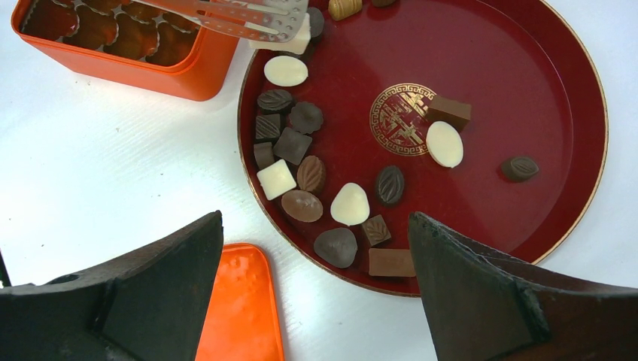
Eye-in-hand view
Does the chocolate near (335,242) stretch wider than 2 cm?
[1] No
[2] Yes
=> 2
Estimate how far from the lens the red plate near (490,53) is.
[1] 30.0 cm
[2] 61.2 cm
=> 1
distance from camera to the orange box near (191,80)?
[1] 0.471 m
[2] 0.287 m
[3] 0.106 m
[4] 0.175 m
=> 2
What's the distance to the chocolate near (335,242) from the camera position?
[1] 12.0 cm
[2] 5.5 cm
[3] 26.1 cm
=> 3
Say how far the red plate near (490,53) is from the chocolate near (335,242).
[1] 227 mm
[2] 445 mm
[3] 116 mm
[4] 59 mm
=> 1
